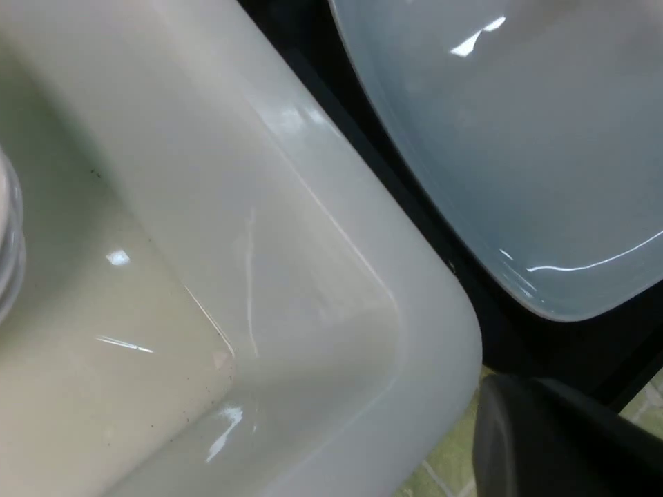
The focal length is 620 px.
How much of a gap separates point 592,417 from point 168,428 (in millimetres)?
203

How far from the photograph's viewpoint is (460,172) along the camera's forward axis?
337 millimetres

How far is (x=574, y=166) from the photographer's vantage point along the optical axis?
1.173ft

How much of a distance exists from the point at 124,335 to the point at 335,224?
149 mm

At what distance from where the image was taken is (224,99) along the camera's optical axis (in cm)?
16.5

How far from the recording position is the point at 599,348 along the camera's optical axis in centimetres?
32.6

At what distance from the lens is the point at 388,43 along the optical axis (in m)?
0.348

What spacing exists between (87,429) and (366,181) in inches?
6.68

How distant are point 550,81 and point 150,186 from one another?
24.5cm

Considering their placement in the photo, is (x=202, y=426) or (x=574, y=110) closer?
(x=202, y=426)

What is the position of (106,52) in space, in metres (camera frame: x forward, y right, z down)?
(0.204, -0.075, -0.065)

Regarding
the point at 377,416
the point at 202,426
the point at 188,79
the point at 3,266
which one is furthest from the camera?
the point at 202,426

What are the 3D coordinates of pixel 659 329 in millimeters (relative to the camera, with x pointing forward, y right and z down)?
(340, 171, 43)

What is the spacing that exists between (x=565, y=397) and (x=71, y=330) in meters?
0.218

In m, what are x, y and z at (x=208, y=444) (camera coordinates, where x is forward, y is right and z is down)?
(0.253, -0.050, 0.081)

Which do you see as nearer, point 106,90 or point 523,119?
point 106,90

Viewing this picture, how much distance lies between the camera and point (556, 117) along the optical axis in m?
0.365

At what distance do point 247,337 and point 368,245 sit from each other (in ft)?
0.390

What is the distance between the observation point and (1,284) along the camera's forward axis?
0.730 feet

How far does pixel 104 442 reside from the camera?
0.254 m

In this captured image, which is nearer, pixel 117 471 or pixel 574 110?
pixel 117 471

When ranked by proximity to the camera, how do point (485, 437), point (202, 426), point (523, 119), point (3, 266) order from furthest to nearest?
point (523, 119)
point (202, 426)
point (3, 266)
point (485, 437)

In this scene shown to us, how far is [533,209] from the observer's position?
0.343 metres
